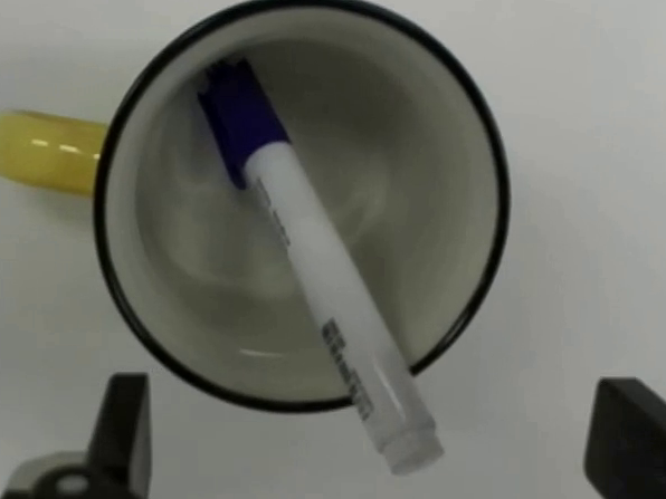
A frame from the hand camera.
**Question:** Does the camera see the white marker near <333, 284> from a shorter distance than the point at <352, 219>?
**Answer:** Yep

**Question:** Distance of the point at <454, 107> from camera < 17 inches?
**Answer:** Yep

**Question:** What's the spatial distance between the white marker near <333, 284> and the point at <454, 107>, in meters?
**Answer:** Approx. 0.049 meters

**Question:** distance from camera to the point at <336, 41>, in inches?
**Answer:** Approx. 7.6 inches

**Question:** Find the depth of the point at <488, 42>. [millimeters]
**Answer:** Approx. 275 millimeters

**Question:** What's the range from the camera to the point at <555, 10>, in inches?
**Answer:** Approx. 10.9 inches

